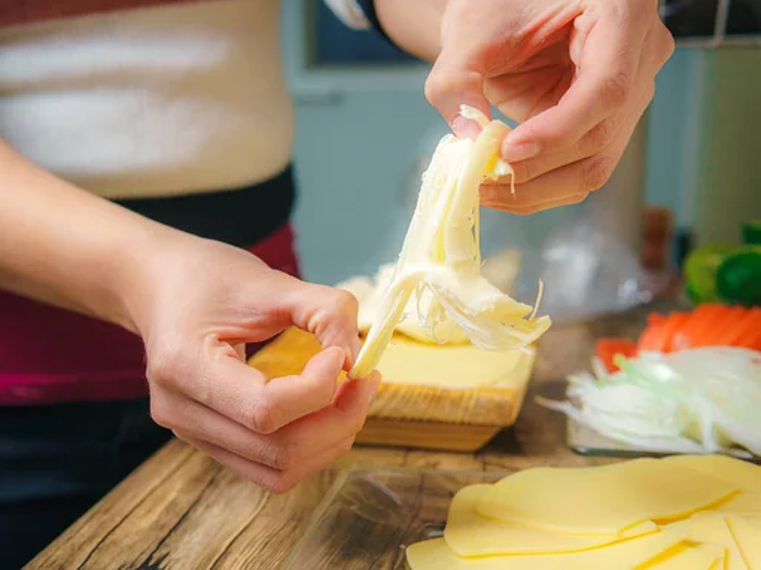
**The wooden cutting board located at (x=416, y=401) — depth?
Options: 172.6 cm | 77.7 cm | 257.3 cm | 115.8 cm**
77.7 cm

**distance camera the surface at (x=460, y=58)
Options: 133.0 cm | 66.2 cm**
66.2 cm

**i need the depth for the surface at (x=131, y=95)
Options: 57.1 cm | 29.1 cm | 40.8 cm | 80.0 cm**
80.0 cm

